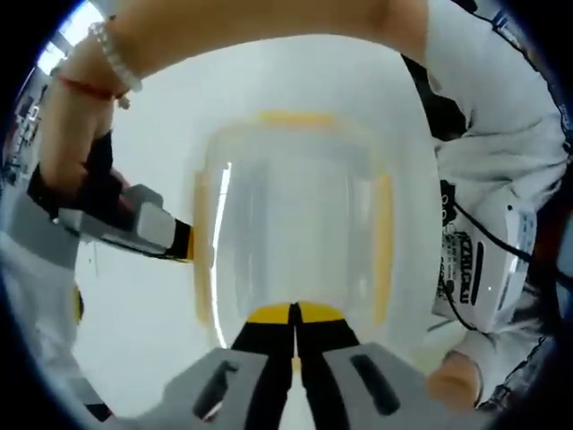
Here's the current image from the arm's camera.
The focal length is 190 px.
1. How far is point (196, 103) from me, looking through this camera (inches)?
Approximately 8.5 inches
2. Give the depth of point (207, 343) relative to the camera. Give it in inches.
Approximately 7.6 inches
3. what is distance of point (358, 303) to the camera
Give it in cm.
Approximately 19.8 centimetres
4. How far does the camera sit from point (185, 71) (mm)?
Approximately 223 millimetres
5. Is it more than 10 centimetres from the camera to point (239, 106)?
Yes
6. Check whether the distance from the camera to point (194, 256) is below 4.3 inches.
No
